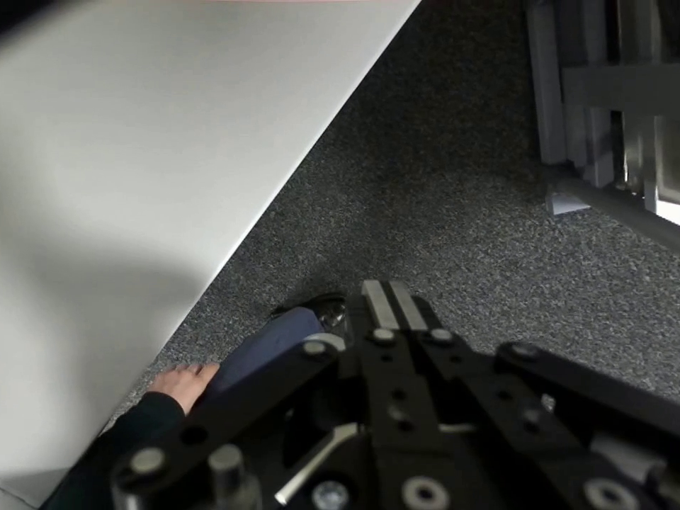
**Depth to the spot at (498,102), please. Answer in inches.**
Roughly 52.7 in from the viewpoint.

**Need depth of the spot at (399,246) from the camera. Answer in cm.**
Approximately 147.0 cm.

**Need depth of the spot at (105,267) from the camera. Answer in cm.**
45.9 cm from the camera.

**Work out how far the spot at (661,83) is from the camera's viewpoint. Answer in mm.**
The spot at (661,83) sits about 861 mm away.

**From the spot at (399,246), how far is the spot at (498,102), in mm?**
They're about 445 mm apart.

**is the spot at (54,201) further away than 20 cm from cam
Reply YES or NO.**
YES

